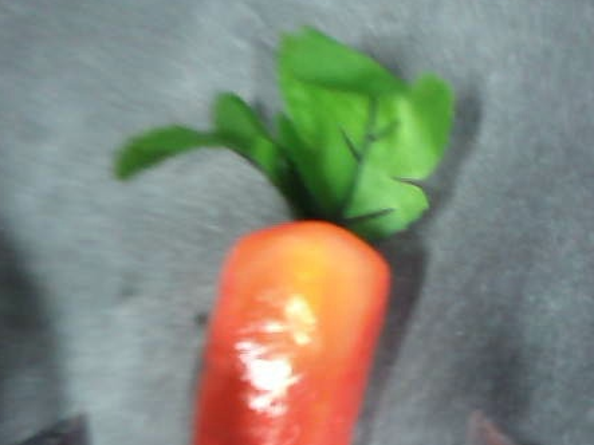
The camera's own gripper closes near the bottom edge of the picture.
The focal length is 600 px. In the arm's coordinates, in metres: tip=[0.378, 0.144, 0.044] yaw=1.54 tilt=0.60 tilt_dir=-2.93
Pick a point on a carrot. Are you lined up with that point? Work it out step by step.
Carrot: at (279, 397)
Spot straight below the gripper: (282, 430)
Gap right in the picture ≈ 0.001 m
Gap up in the picture ≈ 0.007 m
Picture right, in the arm's axes = (cos(yaw), sin(yaw)) = (cos(1.54), sin(1.54)) = (0.031, 1.000)
Picture up, in the arm's axes = (-sin(yaw), cos(yaw)) = (-1.000, 0.031)
Move = gap right × picture right + gap up × picture up = 0.001 × (0.031, 1.000) + 0.007 × (-1.000, 0.031) = (-0.007, 0.001) m
Target = tip + move = (0.378, 0.144) + (-0.007, 0.001) = (0.371, 0.145) m
Length of the move = √((-0.007)² + 0.001²) = 0.007 m
Lined up (within 0.02 m)? 0.007 < 0.02, so yes
